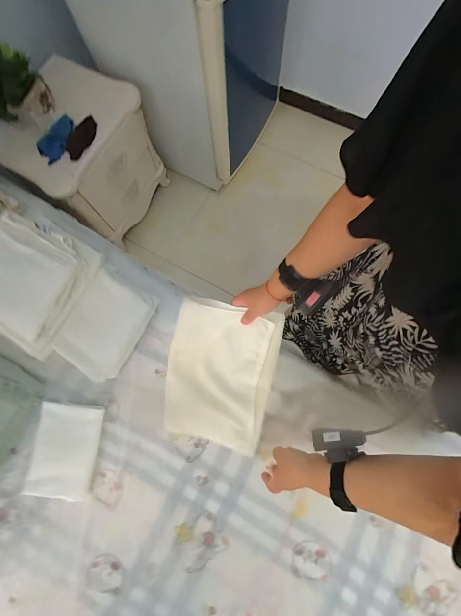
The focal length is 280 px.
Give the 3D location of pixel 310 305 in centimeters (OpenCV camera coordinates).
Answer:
(13.5, -0.5, 46.5)

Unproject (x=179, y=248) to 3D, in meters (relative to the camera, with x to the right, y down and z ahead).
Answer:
(-0.223, -0.261, 1.213)

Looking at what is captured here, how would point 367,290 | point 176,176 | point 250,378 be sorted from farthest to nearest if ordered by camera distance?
point 176,176
point 250,378
point 367,290

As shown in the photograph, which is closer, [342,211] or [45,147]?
[342,211]

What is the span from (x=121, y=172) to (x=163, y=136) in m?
0.34

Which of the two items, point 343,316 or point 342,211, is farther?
point 343,316

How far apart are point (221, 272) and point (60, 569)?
42.34 inches

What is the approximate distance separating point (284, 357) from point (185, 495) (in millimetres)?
410

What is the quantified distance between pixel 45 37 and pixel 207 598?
1.71 m

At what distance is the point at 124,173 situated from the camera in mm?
1014

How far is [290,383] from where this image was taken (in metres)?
0.69

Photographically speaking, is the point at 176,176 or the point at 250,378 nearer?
the point at 250,378

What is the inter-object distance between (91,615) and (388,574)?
0.66m

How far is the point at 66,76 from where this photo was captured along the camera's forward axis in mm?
904

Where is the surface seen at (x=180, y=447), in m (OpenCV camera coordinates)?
(-0.124, 0.344, 0.684)

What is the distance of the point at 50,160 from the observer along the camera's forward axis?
0.86m

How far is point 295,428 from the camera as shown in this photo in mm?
677

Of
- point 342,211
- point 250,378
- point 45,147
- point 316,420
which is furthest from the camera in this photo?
point 45,147

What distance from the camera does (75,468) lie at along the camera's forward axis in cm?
66.6

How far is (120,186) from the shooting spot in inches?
40.27

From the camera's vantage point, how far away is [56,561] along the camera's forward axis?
635 millimetres

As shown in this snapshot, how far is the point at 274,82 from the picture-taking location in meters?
1.27

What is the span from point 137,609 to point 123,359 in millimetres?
550
